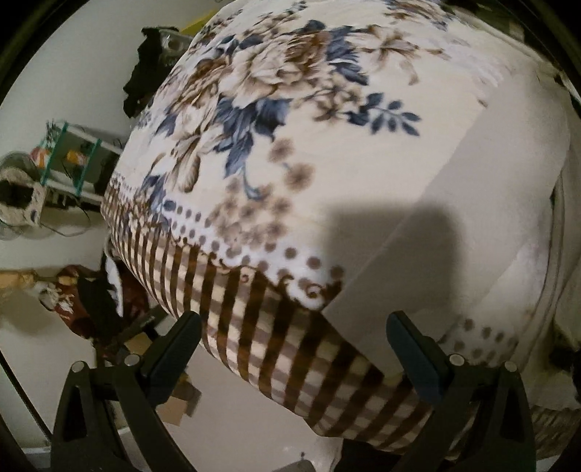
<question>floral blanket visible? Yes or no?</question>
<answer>Yes</answer>
